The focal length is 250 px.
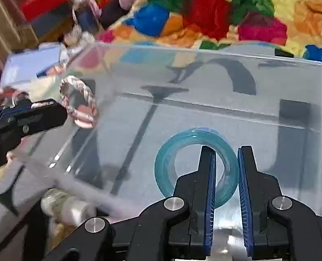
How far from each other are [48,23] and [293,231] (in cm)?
131.1

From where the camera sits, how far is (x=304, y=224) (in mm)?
64

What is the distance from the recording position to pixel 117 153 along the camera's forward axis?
0.271 metres

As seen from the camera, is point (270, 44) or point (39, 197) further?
point (270, 44)

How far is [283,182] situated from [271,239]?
0.152 m

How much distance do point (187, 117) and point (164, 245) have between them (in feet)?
0.707

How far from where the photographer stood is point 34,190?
27.0cm

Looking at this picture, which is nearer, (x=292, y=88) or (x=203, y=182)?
(x=203, y=182)

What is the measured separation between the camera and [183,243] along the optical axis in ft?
0.234

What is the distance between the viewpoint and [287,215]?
69mm

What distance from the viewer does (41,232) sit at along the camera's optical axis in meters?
0.233

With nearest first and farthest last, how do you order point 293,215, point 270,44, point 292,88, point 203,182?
point 293,215
point 203,182
point 292,88
point 270,44

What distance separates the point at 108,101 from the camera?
324mm

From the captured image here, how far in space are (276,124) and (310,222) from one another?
0.192 metres

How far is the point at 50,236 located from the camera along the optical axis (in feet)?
0.746

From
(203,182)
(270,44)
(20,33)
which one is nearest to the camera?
(203,182)

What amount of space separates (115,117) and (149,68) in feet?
0.247

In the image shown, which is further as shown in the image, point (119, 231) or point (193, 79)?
point (193, 79)

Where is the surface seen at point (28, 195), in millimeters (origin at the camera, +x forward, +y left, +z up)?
(266, 160, -80)

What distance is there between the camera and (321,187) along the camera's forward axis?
0.392ft

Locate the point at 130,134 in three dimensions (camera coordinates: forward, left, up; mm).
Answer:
(283, 34, -5)

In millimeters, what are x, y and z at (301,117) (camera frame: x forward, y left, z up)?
(232, -142, 11)

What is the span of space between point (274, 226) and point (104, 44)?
269 millimetres
